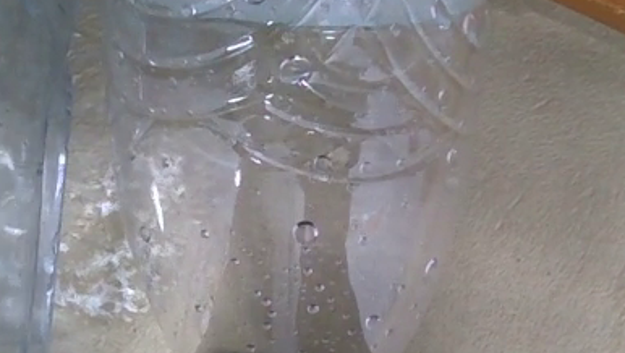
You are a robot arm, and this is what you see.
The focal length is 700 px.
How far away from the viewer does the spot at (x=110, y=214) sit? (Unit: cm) 15.5 cm
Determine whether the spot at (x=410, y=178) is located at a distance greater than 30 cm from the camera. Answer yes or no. No
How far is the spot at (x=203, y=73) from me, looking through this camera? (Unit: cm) 10.2 cm
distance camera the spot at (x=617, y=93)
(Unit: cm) 15.8 cm
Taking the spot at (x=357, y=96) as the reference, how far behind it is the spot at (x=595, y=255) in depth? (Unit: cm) 5.7 cm
